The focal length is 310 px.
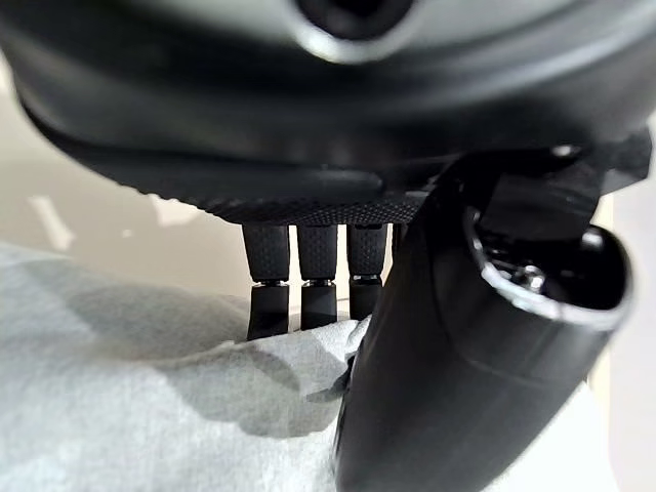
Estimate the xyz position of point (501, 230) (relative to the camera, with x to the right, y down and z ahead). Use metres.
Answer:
(0.033, -0.006, 0.064)

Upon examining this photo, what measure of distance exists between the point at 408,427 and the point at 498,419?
20 millimetres

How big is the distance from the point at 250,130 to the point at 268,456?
8.8 centimetres

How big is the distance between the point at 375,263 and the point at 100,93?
3.75 inches

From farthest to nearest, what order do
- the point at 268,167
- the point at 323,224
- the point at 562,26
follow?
the point at 323,224 > the point at 268,167 > the point at 562,26

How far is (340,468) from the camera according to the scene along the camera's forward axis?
9.1 cm

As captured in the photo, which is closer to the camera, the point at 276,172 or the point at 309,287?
the point at 276,172

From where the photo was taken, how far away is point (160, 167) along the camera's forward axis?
0.204 feet

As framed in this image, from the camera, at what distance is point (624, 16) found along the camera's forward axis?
0.040 m

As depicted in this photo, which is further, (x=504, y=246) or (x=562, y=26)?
(x=504, y=246)

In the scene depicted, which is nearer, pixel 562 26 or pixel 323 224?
pixel 562 26

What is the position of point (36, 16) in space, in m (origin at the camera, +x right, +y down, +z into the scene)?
(-0.044, -0.034, 0.043)

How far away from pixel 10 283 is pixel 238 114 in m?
0.137

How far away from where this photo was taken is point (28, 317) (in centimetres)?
11.7

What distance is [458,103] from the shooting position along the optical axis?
0.049 m

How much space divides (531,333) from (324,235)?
0.256 ft

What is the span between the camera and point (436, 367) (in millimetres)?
65

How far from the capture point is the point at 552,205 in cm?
6.1

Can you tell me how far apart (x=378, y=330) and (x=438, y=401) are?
0.021 metres

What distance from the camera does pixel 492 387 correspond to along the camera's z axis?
0.200ft

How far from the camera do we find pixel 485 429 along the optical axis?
6.6cm

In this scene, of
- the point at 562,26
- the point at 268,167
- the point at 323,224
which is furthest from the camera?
the point at 323,224

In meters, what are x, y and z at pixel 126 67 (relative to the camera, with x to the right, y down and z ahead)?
(-0.033, -0.029, 0.047)
